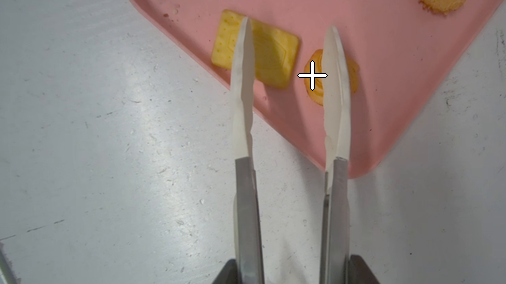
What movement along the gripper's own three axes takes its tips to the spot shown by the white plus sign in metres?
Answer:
0.020 m to the right, then 0.053 m up, then 0.105 m forward
